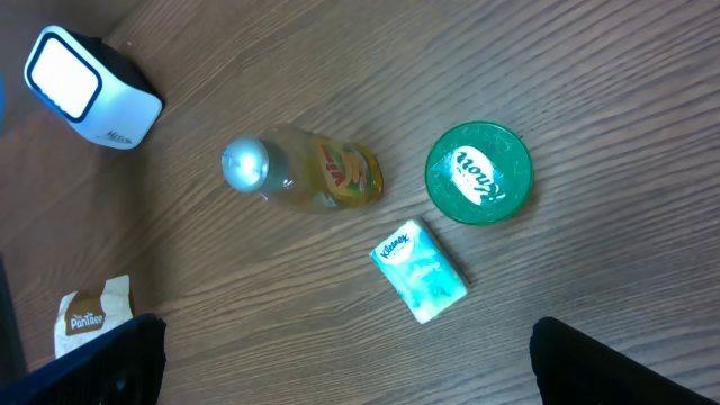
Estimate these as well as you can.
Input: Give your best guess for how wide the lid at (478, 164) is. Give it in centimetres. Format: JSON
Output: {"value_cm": 6.3}
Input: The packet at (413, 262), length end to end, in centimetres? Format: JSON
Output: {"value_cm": 7.2}
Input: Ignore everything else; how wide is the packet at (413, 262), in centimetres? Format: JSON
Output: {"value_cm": 4.9}
